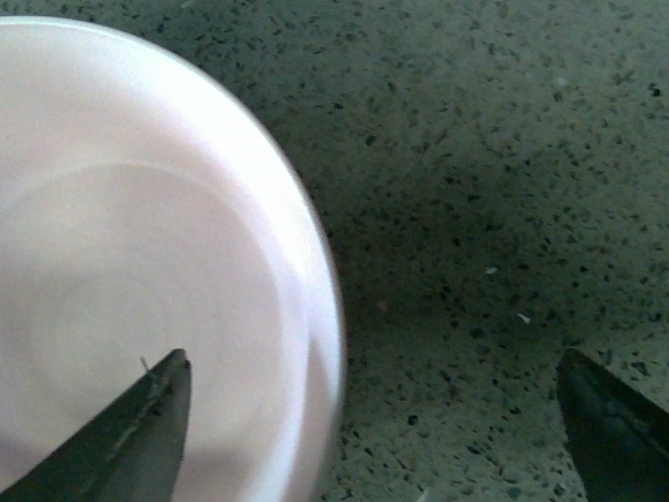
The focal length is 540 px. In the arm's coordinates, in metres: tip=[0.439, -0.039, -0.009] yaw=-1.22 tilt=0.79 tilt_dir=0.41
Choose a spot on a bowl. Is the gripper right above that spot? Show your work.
Bowl: pixel (104, 216)
Where the gripper would land: (370, 369)
Error right in the image: about -0.064 m
Error up in the image: about 0.035 m
Image right, in the arm's axes = (cos(yaw), sin(yaw)) = (cos(-1.22), sin(-1.22)) = (0.344, -0.939)
Image up, in the arm's axes = (-sin(yaw), cos(yaw)) = (0.939, 0.344)
Move = error right * image right + error up * image up = -0.064 * (0.344, -0.939) + 0.035 * (0.939, 0.344) = (0.011, 0.072) m
Target = tip + move = (0.439, -0.039) + (0.011, 0.072) = (0.450, 0.033) m
Length of the move = sqrt(0.011^2 + 0.072^2) = 0.073 m
Lined up (within 0.02 m)? 0.073 >= 0.02, so no
